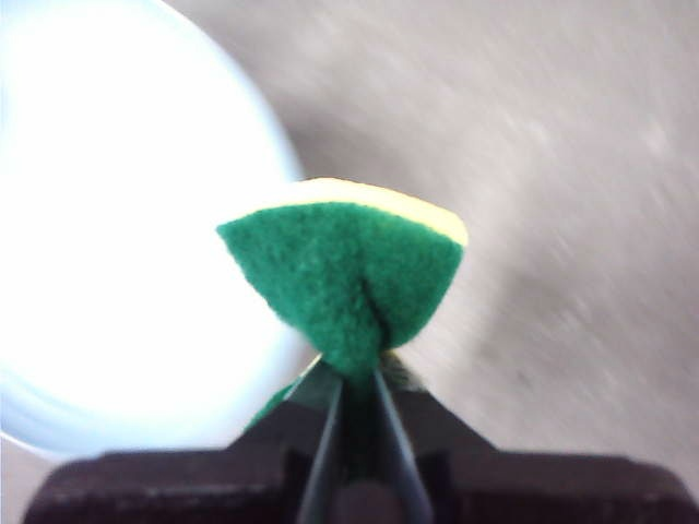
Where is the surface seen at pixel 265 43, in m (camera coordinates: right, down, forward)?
(-0.074, -0.174, 0.394)

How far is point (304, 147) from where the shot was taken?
0.361 m

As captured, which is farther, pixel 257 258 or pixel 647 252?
pixel 647 252

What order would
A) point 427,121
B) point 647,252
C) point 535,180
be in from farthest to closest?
point 427,121, point 535,180, point 647,252

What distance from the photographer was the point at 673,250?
30.5 centimetres

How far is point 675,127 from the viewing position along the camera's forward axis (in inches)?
13.03

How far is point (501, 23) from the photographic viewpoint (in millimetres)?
372

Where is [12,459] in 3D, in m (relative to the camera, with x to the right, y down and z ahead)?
(-0.186, 0.107, 0.264)

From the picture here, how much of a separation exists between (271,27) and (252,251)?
13.83 inches

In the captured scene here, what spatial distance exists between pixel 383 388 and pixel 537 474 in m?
0.048

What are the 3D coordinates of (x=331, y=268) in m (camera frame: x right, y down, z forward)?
(-0.006, 0.002, 0.102)

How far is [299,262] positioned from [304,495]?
0.154 feet

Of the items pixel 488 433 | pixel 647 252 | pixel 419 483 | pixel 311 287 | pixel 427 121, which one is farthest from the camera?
pixel 427 121

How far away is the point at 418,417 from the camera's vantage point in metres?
0.090

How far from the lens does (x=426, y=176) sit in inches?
13.52

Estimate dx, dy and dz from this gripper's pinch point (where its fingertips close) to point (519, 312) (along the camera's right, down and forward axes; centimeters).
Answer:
(9.9, 0.6, 17.0)

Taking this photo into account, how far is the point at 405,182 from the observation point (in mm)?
344

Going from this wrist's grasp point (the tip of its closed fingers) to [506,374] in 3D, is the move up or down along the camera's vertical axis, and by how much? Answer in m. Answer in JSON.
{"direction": "down", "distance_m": 0.042}

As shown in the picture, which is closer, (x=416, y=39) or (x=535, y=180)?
(x=535, y=180)

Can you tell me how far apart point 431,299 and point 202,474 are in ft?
0.220

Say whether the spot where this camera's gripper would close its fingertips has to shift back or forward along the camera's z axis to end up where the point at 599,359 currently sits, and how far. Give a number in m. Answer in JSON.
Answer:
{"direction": "forward", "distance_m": 0.156}

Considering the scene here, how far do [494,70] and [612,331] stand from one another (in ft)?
0.657

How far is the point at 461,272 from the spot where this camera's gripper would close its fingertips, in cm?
19.5

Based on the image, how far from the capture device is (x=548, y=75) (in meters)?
0.355

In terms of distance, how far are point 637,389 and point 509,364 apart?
71 mm

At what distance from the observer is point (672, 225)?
310 mm

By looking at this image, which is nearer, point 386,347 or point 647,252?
point 386,347
